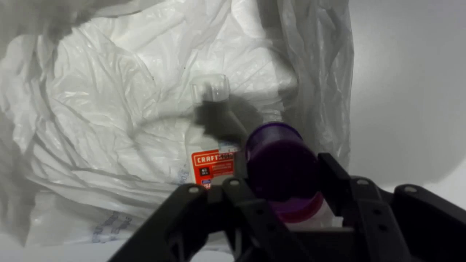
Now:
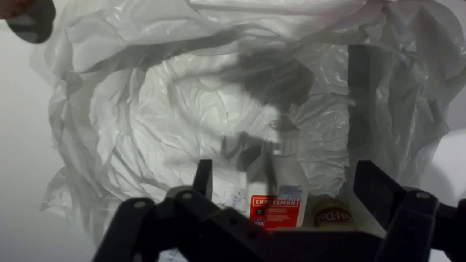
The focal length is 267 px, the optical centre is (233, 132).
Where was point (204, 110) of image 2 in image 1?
[127, 78]
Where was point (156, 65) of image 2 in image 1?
[66, 36]
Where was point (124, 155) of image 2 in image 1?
[49, 144]
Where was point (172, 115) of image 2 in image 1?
[95, 89]
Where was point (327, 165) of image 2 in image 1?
[265, 115]
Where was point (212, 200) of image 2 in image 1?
[158, 178]
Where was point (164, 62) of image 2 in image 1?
[74, 30]
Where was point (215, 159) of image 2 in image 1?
[150, 130]
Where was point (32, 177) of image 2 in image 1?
out of view
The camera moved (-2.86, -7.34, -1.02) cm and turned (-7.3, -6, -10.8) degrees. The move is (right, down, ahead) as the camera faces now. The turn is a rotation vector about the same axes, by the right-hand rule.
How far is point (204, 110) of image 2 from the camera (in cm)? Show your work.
Same point in image 1: (127, 78)
Lens distortion: small
Corrected for the turn = (127, 78) rotated by (7.3, 6, 10.8) degrees = (170, 27)
Shift in y = 27 - 110 = -83 px
Pixels from centre = 27 - 132 = -105 px
Depth = (focal length * move down - pixels from centre * move ahead) / shift = (267 * (-7.34) - (-105) * (-1.02)) / (-83) = (-1959.78 - 107.1) / (-83) = -2066.88 / (-83) = 24.9 cm
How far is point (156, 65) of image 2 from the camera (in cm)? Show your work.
Same point in image 1: (66, 36)
Lens distortion: small
Corrected for the turn = (66, 36) rotated by (7.3, 6, 10.8) degrees = (117, -26)
Shift in y = -26 - 65 = -91 px
Pixels from centre = -26 - 132 = -158 px
Depth = (focal length * move down - pixels from centre * move ahead) / shift = (267 * (-7.34) - (-158) * (-1.02)) / (-91) = (-1959.78 - 161.16) / (-91) = -2120.94 / (-91) = 23.3 cm
